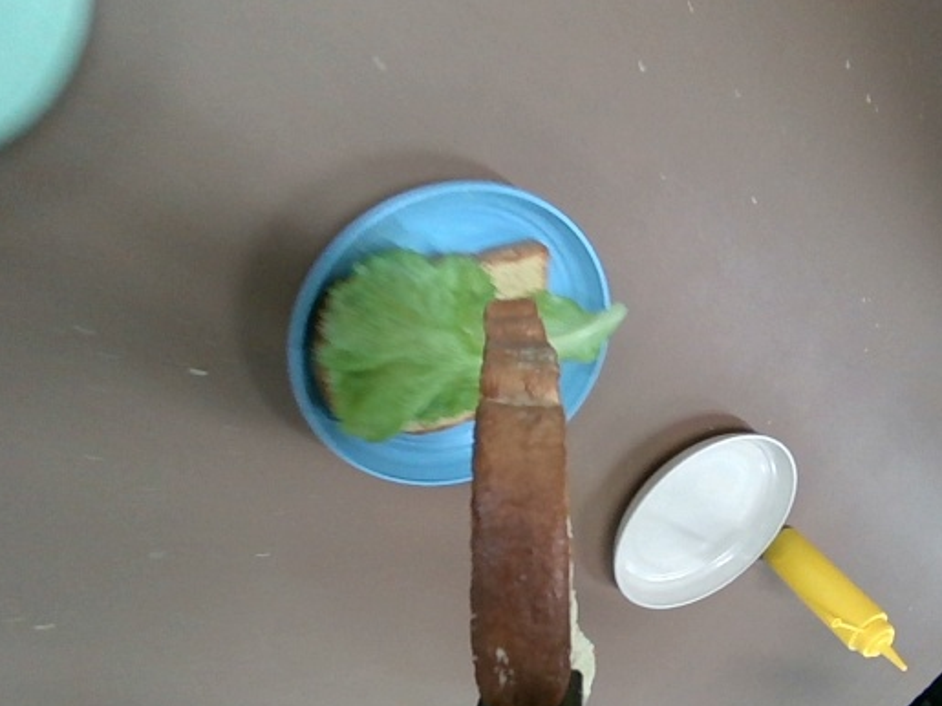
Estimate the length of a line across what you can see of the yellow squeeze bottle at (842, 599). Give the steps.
True size ≈ 4.5 cm
Opposite edges: (823, 619), (855, 587)
Size in the image = sqrt((855 - 823)^2 + (619 - 587)^2) = 45 px
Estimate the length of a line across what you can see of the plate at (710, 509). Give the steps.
True size ≈ 20.3 cm
Opposite edges: (622, 591), (783, 447)
Size in the image = sqrt((783 - 622)^2 + (591 - 447)^2) = 216 px
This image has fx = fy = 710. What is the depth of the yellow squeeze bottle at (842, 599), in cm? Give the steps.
Depth = focal length * true size / size in the image = 710 * 4.5 / 45 = 71.0 cm
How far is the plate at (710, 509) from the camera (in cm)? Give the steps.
Depth = focal length * true size / size in the image = 710 * 20.3 / 216 = 66.7 cm
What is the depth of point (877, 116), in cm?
52.0
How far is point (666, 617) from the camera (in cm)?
77.0
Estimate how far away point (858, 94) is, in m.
0.499
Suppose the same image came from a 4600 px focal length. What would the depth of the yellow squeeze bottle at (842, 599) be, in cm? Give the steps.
Depth = focal length * true size / size in the image = 4600 * 4.5 / 45 = 460.0 cm
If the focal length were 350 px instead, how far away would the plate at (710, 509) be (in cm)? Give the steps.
Depth = focal length * true size / size in the image = 350 * 20.3 / 216 = 32.9 cm
